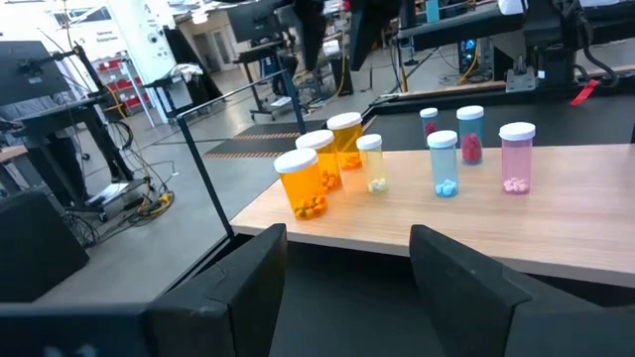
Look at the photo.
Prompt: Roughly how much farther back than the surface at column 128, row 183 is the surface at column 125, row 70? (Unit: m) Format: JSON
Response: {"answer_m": 0.85}

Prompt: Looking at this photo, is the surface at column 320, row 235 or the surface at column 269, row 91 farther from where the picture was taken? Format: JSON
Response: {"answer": "surface at column 269, row 91"}

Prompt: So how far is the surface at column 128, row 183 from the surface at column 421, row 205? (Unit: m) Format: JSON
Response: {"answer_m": 2.74}

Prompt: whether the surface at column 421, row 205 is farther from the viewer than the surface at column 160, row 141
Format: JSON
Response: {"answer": false}

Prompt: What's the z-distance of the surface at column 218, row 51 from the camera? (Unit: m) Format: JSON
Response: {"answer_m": 3.79}

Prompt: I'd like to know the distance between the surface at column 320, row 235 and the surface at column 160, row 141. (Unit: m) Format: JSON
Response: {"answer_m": 3.78}

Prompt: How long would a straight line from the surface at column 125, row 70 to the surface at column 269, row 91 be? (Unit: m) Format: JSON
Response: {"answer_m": 1.53}

